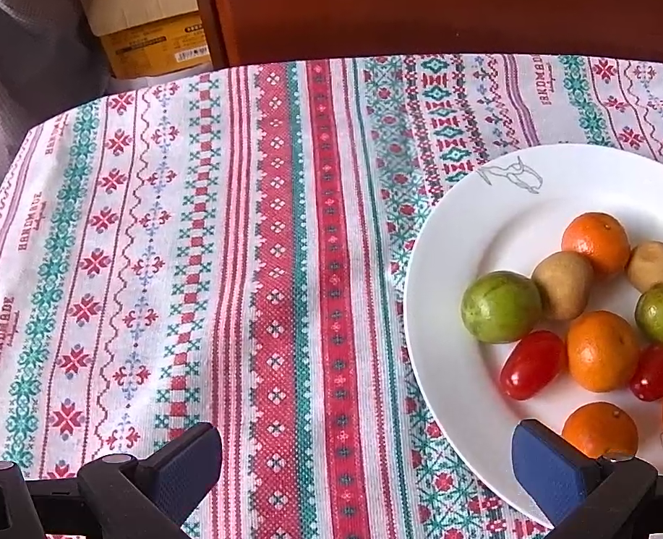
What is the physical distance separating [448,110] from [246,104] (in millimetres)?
121

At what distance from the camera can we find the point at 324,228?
0.27 meters

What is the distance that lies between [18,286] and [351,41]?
24.9 cm

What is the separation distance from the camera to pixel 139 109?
0.32 m

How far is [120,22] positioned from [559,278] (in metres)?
0.43

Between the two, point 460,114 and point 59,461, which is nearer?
point 59,461

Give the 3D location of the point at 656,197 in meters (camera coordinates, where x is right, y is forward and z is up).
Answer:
(0.175, 0.254, 0.042)

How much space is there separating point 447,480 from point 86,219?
23.6 centimetres

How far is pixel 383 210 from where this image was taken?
26.9cm

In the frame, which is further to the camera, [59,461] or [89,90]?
[89,90]

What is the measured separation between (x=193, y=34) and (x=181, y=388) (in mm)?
372

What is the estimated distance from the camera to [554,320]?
0.21 meters

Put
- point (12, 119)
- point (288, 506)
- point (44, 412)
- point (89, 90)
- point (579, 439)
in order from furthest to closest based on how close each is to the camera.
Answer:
1. point (89, 90)
2. point (12, 119)
3. point (44, 412)
4. point (288, 506)
5. point (579, 439)

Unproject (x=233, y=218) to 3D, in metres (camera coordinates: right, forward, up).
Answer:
(-0.051, 0.279, 0.027)

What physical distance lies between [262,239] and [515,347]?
132mm

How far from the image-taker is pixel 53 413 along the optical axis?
221mm

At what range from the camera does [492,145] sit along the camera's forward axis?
0.29 meters

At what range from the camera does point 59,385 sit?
0.23 meters

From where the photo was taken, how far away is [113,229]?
11.12 inches

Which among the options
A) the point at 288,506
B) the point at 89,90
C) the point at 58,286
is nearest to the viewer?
the point at 288,506

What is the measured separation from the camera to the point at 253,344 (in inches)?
9.19

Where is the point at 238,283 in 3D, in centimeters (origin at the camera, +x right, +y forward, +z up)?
(-4.4, 25.3, -0.6)

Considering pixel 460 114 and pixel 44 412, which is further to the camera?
pixel 460 114
